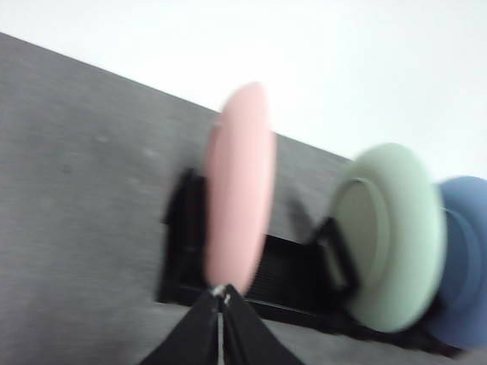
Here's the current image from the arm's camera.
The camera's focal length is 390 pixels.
Of the two candidates, the green plate near column 385, row 208 and the black rack near column 294, row 290, the one nearest the TCP is the green plate.
The pink plate near column 240, row 166 sits 16 cm from the gripper's fingertips.
Compared with the fingertips, the blue plate near column 459, row 324 sits off to the side by 25 cm right.
Along where the gripper points, the separation between its tips and the blue plate near column 459, row 324 is 24 cm.
